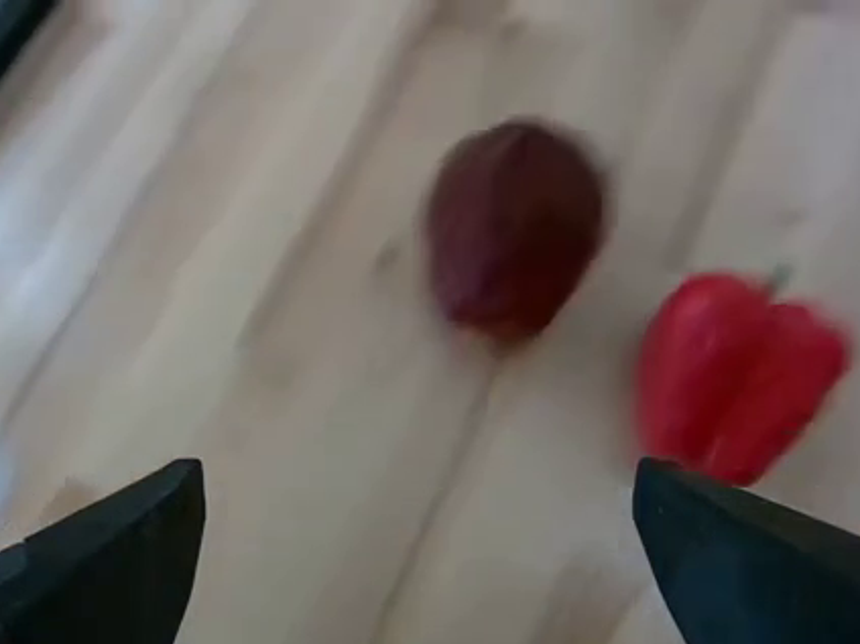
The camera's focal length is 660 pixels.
Question: You're trying to reach the red pepper seen at 743,376. Move left or right?
Answer: Easy: right.

Question: State the up/down offset of the maroon pepper seen at 515,226 from the gripper's pointing line in the end effector's frame.
Answer: The maroon pepper seen at 515,226 is 2.3 cm up.

Question: In the direction the fingers point, how far is the maroon pepper seen at 515,226 ahead of the jaws?
Answer: 15.1 cm or so.

Question: How far left or right of the fingertips is the maroon pepper seen at 515,226?
Answer: Probably 4.5 cm to the right.

